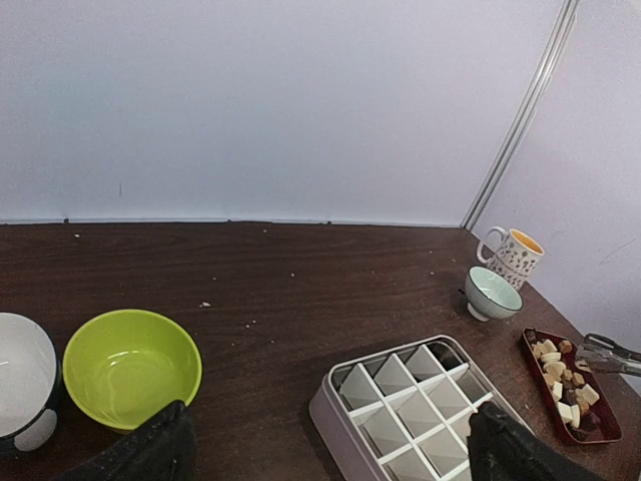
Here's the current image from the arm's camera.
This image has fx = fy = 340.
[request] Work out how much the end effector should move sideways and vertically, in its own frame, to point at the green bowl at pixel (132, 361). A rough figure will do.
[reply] Left: 180 mm / down: 111 mm.
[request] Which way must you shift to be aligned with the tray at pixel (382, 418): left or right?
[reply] Right.
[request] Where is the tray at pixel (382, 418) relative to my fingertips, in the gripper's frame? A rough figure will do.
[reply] Right: 44 mm / down: 157 mm / forward: 121 mm.
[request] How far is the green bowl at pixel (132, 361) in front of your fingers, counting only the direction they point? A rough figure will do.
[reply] Around 129 mm.
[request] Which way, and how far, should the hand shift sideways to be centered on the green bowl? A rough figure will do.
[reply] Left: 180 mm.
